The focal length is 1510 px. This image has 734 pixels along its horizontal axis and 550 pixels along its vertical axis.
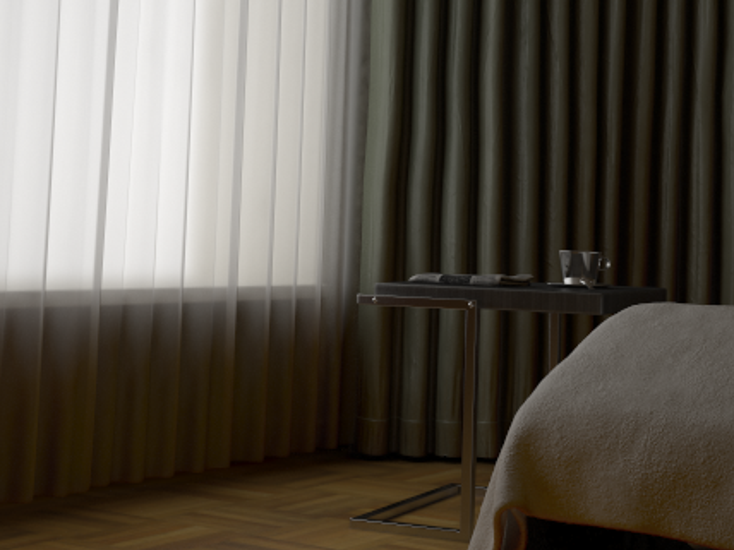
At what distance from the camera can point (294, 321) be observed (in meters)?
4.03

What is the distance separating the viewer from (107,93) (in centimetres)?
345

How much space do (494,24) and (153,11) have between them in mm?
1093

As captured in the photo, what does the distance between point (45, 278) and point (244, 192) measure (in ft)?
2.44

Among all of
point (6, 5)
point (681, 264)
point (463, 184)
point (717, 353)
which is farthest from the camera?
point (681, 264)

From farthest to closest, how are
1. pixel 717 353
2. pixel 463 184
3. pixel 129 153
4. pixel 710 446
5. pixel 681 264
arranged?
pixel 681 264, pixel 463 184, pixel 129 153, pixel 717 353, pixel 710 446

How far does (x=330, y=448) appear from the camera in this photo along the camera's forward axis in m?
4.20

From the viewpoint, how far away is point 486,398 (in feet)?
13.9

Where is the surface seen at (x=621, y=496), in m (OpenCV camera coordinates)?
(0.39, 0.34, 2.37)

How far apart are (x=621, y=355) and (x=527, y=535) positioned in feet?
1.13

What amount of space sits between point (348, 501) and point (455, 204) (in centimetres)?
97

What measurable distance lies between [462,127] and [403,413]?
81 centimetres

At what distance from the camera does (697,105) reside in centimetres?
443

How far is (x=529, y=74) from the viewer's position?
426 cm

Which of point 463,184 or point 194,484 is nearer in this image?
point 194,484

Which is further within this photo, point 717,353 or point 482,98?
point 482,98

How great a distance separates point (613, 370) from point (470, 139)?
1.84 meters

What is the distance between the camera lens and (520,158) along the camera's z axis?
427 centimetres

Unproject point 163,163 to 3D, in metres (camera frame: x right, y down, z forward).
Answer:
(-0.49, -0.27, 3.65)

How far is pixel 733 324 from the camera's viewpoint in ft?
8.65

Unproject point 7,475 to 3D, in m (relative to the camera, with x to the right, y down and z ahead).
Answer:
(-0.75, 0.41, 3.31)

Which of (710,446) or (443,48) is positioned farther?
(443,48)

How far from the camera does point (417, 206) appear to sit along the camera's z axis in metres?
4.24
